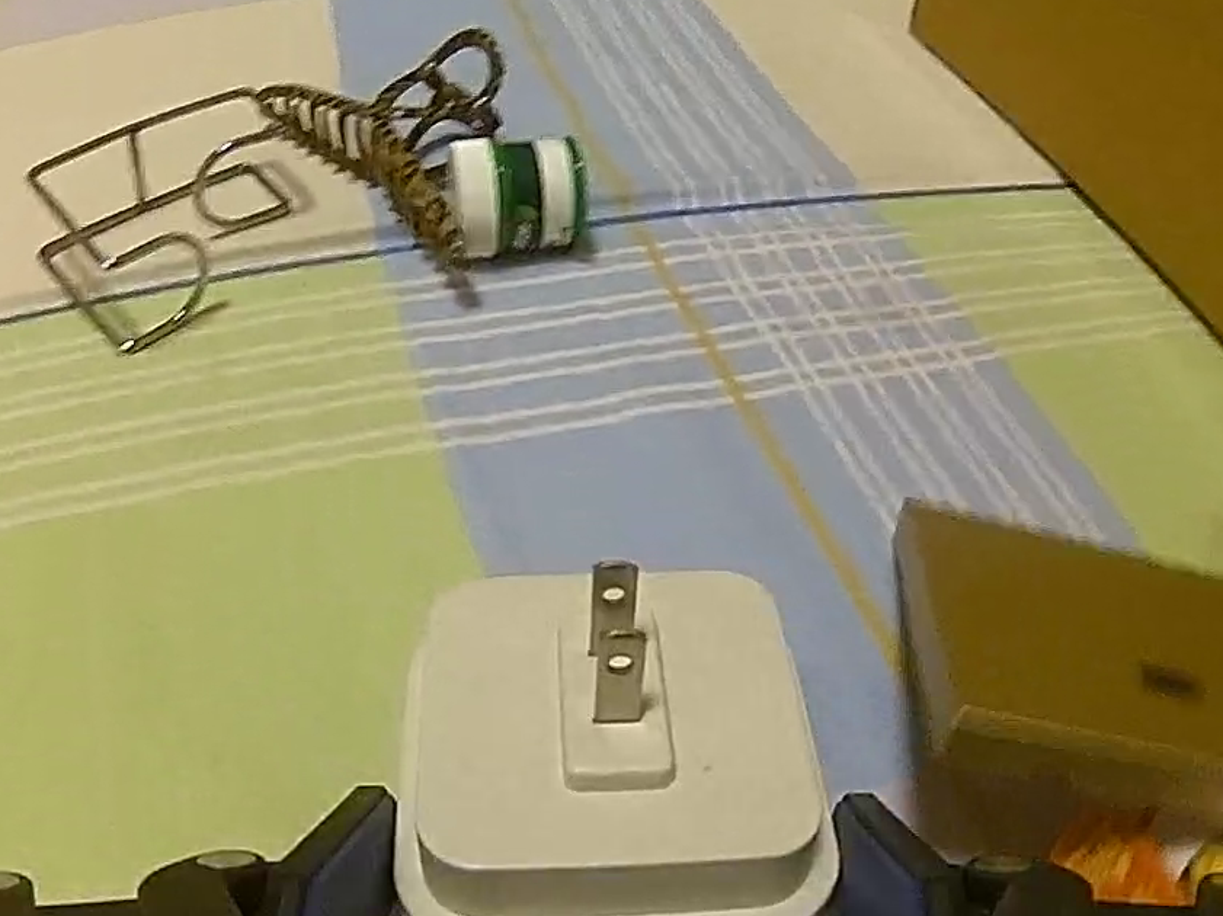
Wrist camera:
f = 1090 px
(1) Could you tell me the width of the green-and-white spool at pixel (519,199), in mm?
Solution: 34 millimeters.
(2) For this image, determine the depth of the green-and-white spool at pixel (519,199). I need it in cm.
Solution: 26.1 centimeters.
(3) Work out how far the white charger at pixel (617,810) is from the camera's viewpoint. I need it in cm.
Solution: 13.8 centimeters.
